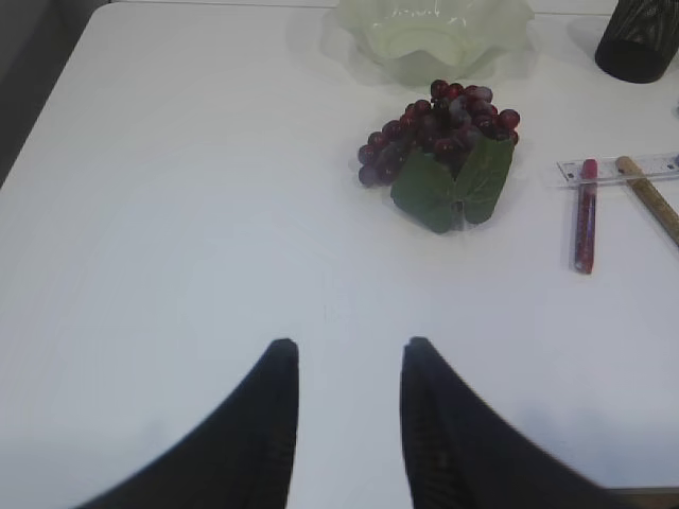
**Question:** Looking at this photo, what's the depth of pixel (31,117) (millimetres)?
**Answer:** ~637 millimetres.

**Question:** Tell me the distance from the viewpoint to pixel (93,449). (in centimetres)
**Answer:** ~33.3 centimetres.

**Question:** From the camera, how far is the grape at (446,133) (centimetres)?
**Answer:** ~47.4 centimetres.

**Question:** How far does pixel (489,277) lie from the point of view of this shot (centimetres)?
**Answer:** ~42.2 centimetres.

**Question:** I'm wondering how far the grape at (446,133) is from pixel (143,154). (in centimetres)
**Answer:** ~28.2 centimetres.

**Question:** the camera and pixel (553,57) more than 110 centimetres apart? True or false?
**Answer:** False.

